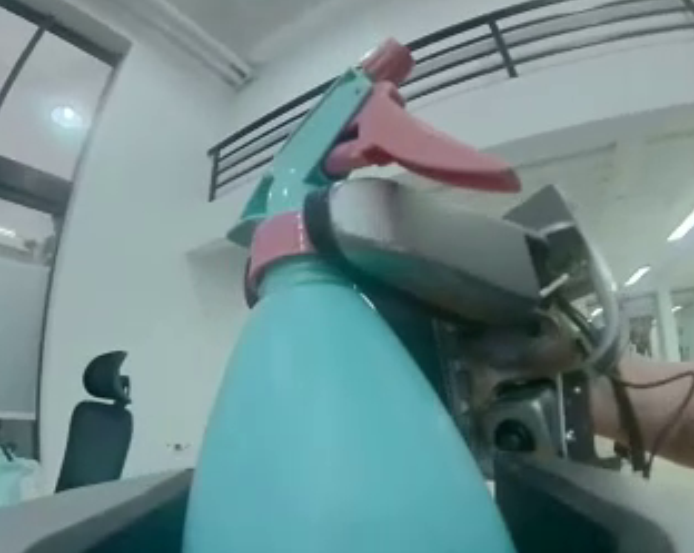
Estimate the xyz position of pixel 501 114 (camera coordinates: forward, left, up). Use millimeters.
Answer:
(1840, -925, 993)

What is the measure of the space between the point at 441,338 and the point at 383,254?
3.23 inches

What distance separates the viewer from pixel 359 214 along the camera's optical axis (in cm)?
8.0

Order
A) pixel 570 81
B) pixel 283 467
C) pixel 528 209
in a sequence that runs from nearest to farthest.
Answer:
pixel 283 467 → pixel 528 209 → pixel 570 81

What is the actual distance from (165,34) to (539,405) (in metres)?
4.423

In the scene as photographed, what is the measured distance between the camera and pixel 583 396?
0.126 m

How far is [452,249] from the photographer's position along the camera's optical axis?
89 millimetres

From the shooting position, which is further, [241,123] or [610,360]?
[241,123]

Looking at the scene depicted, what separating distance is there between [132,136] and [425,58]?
2622mm

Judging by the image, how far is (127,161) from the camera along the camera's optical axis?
2.660 meters

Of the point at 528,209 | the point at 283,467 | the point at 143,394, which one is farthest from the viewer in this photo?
the point at 143,394

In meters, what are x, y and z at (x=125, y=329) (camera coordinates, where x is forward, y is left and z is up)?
(2.442, 1.814, -0.414)

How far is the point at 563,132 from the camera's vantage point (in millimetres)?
1652

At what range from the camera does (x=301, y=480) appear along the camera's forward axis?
6.5cm

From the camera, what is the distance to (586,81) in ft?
5.207

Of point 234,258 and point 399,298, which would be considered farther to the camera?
point 234,258

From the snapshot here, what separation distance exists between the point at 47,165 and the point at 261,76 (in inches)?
96.01

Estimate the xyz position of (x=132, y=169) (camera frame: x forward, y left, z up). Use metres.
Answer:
(2.692, 1.923, 0.988)

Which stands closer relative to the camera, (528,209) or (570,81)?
(528,209)

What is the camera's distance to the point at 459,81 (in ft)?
7.098

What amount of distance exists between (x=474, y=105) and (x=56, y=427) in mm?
3600

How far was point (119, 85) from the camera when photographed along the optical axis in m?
2.616

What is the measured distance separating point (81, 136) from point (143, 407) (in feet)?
8.167
